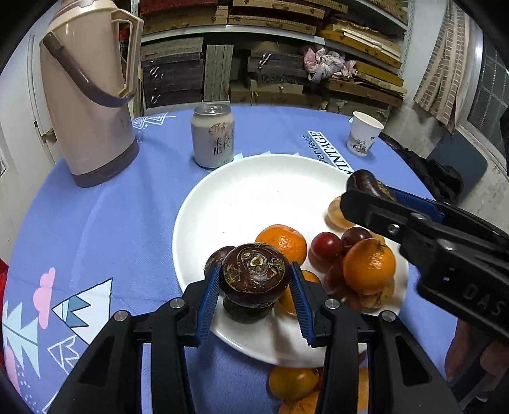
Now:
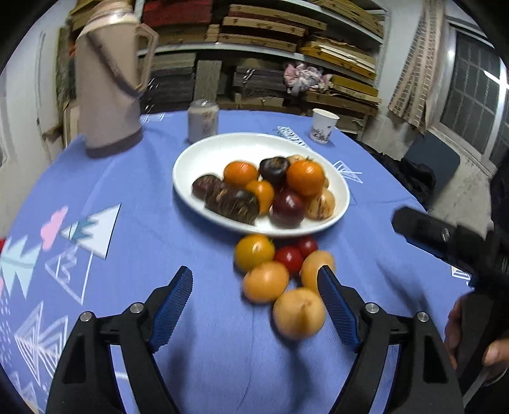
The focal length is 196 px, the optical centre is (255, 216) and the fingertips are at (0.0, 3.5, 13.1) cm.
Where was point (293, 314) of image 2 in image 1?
out of view
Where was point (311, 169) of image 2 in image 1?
[378, 262]
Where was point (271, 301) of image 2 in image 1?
out of view
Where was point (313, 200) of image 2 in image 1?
[371, 296]
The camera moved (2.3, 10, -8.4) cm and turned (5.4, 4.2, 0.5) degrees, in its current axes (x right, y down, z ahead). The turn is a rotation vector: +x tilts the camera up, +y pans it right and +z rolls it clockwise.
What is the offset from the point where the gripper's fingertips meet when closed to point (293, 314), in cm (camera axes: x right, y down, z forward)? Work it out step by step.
In image 1: out of view, so can't triangulate
Depth ≈ 13.4 cm
Right of the camera ≈ 2.9 cm
Down from the camera ≈ 7.4 cm
Offset = (right, down, depth) - fingertips = (2.9, 7.4, 13.4) - (0.0, 3.5, 13.1) = (2.9, 3.9, 0.3) cm
Between the fingers? no
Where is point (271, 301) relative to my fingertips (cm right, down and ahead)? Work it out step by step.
In image 1: out of view, so can't triangulate
Depth ≈ 15.4 cm
Right of the camera ≈ 1.3 cm
Down from the camera ≈ 7.1 cm
Offset = (right, down, depth) - fingertips = (1.3, 7.1, 15.4) - (0.0, 3.5, 13.1) = (1.3, 3.6, 2.3) cm
Between the fingers? no
